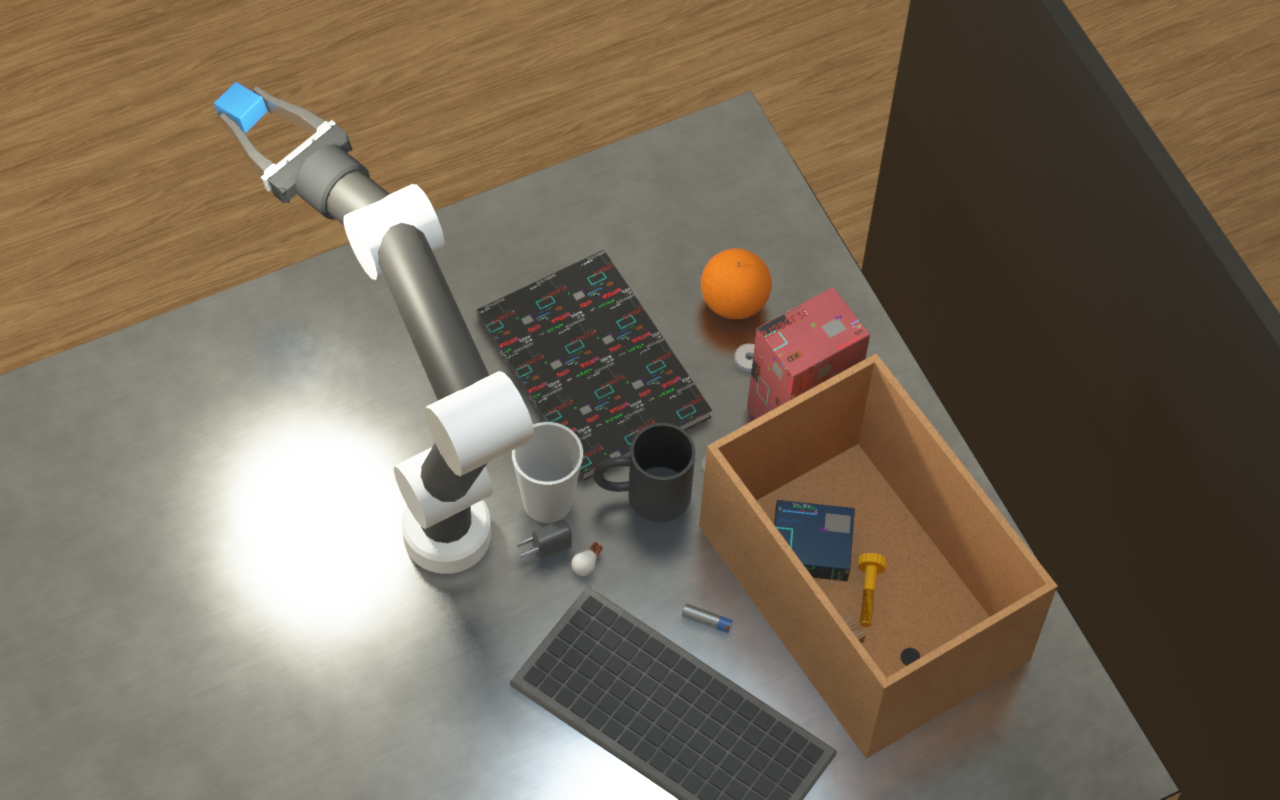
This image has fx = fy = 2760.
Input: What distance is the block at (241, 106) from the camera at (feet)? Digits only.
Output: 9.0
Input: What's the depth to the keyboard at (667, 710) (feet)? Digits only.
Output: 8.9
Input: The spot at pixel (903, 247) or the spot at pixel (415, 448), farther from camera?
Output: spot at pixel (903, 247)
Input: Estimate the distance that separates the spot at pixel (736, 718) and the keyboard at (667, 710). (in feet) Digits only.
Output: 0.2
